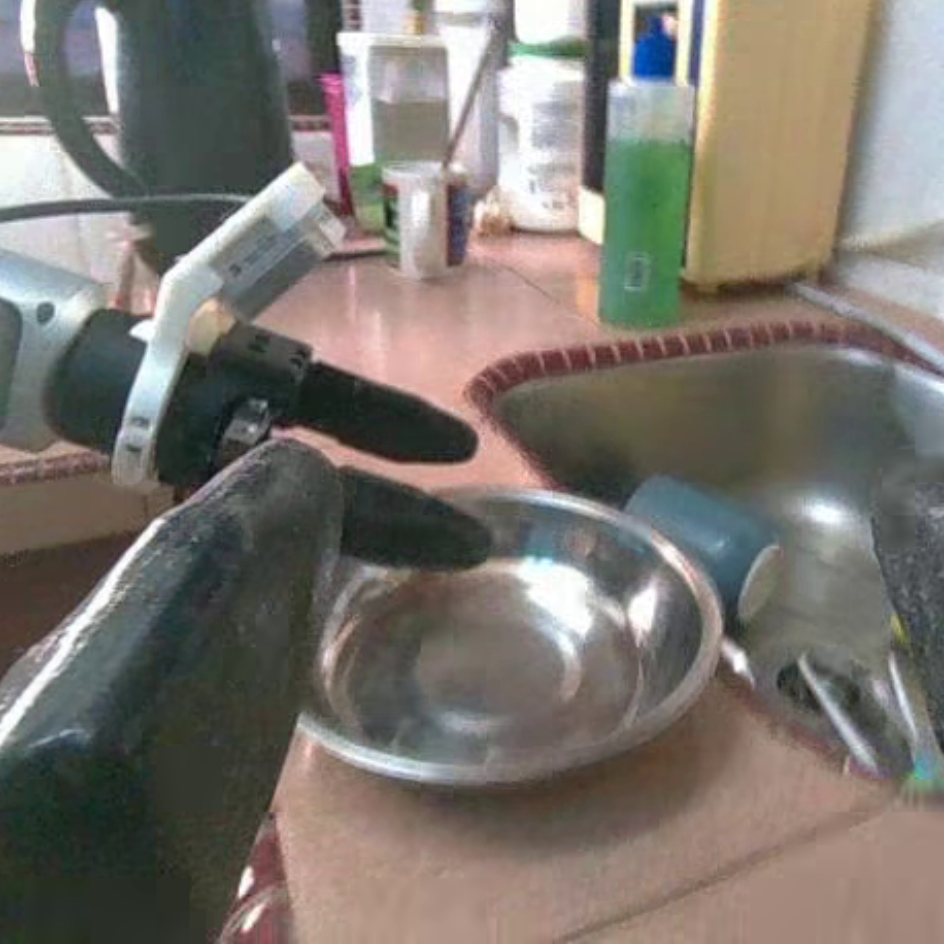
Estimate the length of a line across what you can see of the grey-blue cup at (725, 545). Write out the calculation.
Actual size: about 10.1 cm
Edge pixels: (664, 477), (769, 595)
Size in the image = sqrt((769 - 664)^2 + (595 - 477)^2) = 158 px
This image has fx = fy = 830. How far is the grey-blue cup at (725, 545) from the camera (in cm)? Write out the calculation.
Depth = focal length * actual size / size in the image = 830 * 10.1 / 158 = 53.1 cm
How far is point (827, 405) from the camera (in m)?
0.611
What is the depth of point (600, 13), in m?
0.728
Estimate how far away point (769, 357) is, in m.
0.608
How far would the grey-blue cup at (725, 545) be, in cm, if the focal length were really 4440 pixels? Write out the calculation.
Depth = focal length * actual size / size in the image = 4440 * 10.1 / 158 = 283.8 cm
